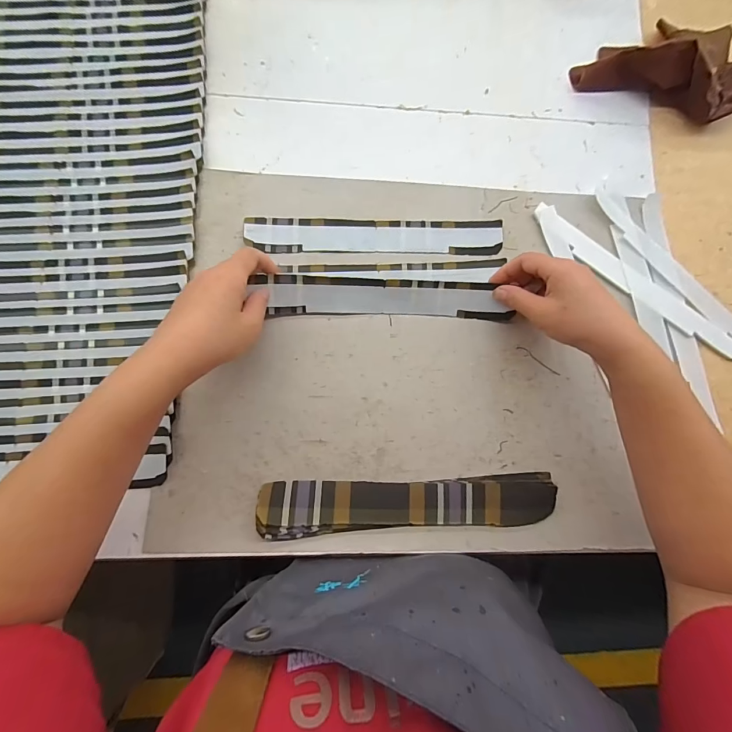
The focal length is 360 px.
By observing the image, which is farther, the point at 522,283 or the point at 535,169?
the point at 535,169

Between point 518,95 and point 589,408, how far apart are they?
0.35m

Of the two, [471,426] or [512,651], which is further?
[471,426]

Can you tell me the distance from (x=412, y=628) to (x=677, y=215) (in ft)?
1.60

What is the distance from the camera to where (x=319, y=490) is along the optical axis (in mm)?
323

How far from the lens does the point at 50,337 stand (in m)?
0.33

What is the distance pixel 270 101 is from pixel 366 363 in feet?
0.97

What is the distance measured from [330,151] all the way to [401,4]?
0.20 meters

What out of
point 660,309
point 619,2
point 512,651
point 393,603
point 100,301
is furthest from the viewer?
point 619,2

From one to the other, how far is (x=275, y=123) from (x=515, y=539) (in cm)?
47.6

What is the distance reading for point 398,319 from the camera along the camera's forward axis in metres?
0.36

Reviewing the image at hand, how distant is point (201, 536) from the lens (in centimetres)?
31.3

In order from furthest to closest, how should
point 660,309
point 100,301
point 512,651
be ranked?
point 660,309, point 100,301, point 512,651

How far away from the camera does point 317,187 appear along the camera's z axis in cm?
37.8

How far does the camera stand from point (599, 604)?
1.701 feet

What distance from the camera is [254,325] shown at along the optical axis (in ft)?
0.96

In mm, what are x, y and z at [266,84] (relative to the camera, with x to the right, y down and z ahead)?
(-105, -298, 386)

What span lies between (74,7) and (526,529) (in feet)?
2.24

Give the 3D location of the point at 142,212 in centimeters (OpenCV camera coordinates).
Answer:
(-21.6, -14.8, 35.2)

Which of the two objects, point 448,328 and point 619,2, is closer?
point 448,328

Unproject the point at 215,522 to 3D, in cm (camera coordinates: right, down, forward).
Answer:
(-13.1, 13.7, 31.7)

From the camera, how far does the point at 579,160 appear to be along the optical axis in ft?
1.31

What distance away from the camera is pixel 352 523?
0.32 m
